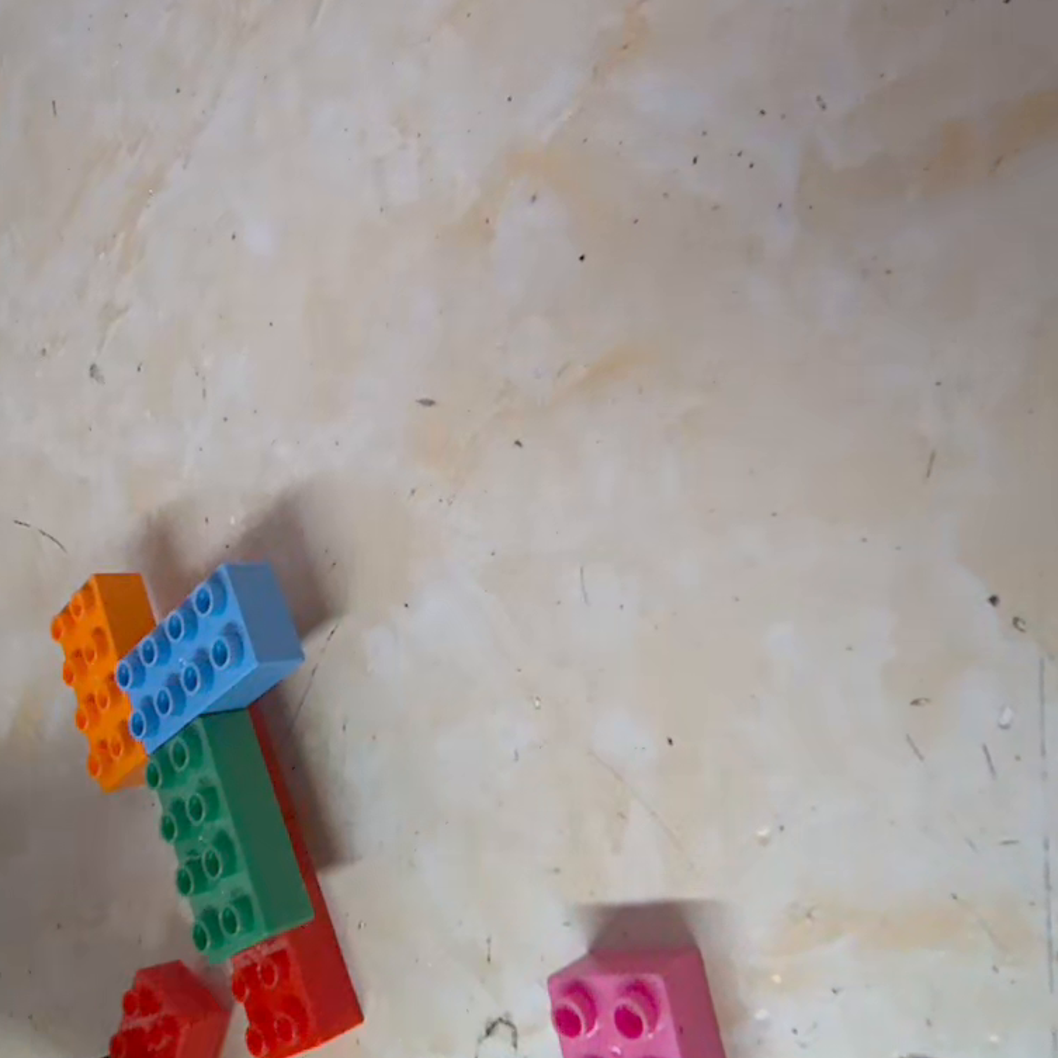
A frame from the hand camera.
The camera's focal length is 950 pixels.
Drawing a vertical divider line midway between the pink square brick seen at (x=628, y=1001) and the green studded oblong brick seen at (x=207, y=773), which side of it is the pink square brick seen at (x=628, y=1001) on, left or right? Right.
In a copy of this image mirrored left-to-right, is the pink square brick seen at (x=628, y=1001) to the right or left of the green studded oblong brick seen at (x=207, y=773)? Left.
